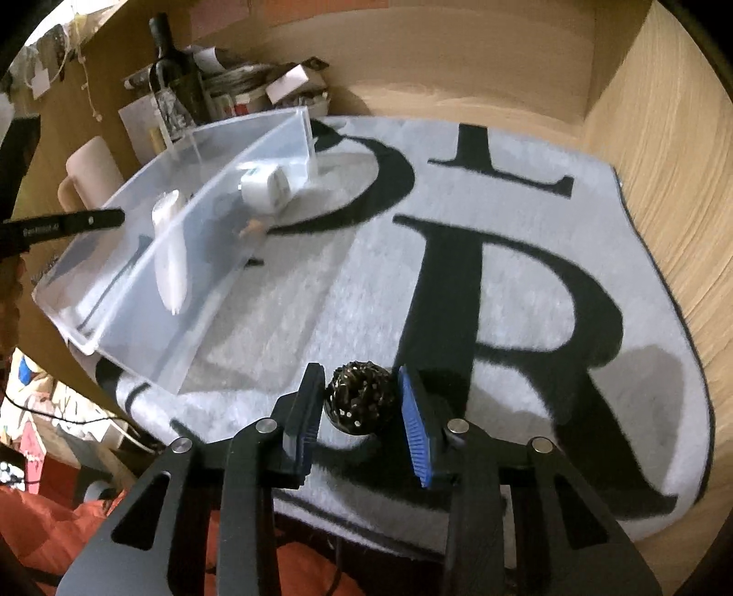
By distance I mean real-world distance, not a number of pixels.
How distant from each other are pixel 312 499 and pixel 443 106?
1.657 ft

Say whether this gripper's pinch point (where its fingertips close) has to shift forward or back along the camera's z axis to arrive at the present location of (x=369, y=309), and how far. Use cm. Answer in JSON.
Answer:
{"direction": "forward", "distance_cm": 3.8}

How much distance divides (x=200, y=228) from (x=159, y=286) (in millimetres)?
43

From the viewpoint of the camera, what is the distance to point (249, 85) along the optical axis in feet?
1.03

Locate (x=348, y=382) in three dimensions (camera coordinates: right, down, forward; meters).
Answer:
(-0.004, 0.032, 0.113)

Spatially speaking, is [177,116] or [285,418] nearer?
[285,418]

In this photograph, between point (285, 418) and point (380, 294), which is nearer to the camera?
point (285, 418)

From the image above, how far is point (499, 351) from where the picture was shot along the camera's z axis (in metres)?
0.14

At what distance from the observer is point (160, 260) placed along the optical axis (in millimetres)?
117

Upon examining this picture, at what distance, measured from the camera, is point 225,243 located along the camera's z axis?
6.79 inches

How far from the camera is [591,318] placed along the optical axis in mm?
142

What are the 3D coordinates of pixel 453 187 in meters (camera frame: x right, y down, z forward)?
(0.089, -0.110, 0.242)

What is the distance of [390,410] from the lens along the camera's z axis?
11.5 centimetres

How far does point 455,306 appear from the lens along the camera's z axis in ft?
0.53

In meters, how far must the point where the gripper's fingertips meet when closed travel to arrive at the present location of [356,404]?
0.02

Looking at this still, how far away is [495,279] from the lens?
17.1 centimetres

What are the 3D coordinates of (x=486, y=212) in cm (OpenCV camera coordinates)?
(10.9, -7.8, 21.6)

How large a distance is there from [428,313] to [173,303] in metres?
0.15

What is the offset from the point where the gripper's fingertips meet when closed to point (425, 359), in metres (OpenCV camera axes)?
(0.034, -0.007, 0.015)

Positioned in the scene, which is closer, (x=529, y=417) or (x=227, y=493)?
(x=227, y=493)

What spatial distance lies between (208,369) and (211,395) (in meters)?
0.02

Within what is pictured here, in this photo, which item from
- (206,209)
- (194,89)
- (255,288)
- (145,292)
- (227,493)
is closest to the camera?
(227,493)

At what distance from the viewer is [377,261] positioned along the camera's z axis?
7.51 inches

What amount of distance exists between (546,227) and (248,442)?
25.5 cm

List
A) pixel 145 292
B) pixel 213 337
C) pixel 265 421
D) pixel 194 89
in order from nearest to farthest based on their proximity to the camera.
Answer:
1. pixel 265 421
2. pixel 145 292
3. pixel 213 337
4. pixel 194 89

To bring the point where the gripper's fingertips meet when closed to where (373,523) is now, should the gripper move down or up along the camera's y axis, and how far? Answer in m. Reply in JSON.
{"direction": "down", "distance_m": 0.057}

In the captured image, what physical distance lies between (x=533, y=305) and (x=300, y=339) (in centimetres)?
14.5
